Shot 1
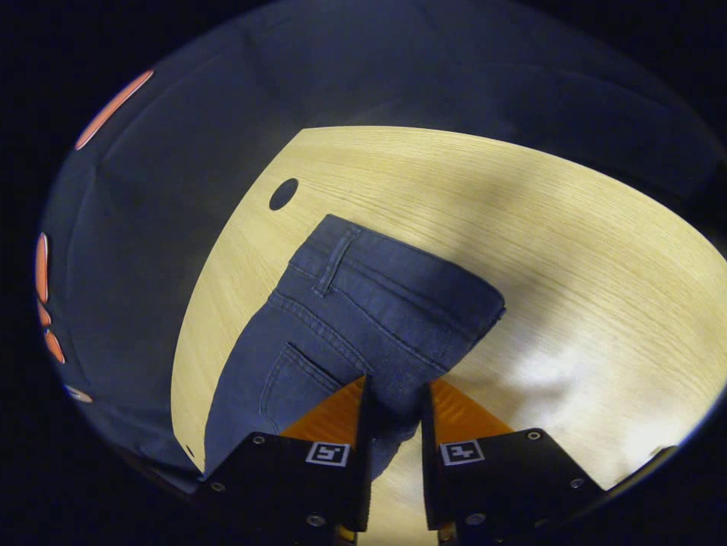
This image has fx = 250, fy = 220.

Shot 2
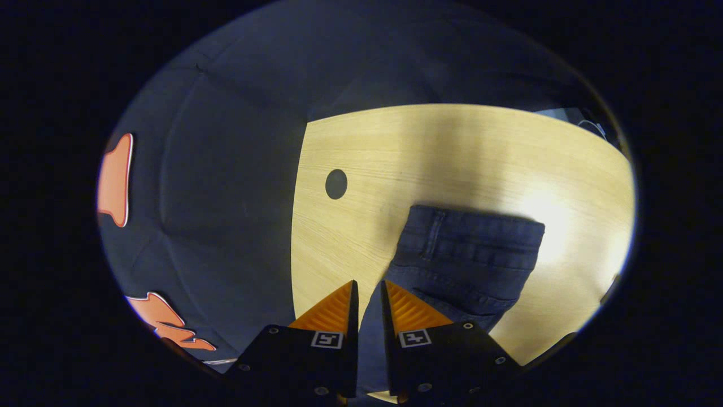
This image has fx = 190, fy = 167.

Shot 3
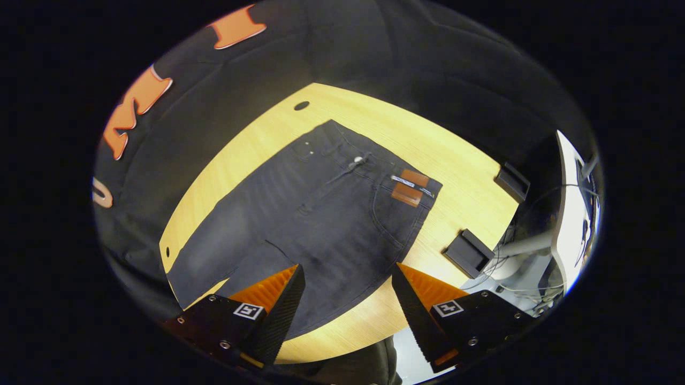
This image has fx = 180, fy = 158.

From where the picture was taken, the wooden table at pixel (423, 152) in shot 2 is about 21.5 cm away.
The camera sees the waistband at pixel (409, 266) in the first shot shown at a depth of 16.0 cm.
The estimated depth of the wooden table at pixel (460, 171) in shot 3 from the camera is 26.0 cm.
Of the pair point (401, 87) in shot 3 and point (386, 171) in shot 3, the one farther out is point (401, 87) in shot 3.
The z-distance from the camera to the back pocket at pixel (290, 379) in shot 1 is 16.3 cm.
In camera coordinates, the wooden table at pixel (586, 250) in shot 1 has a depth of 10.5 cm.
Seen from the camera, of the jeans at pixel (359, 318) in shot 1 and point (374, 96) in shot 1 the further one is point (374, 96) in shot 1.
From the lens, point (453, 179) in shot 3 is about 25.8 cm away.
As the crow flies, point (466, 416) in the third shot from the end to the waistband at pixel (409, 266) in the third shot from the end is 11.1 cm.
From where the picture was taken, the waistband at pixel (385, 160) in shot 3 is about 29.3 cm away.
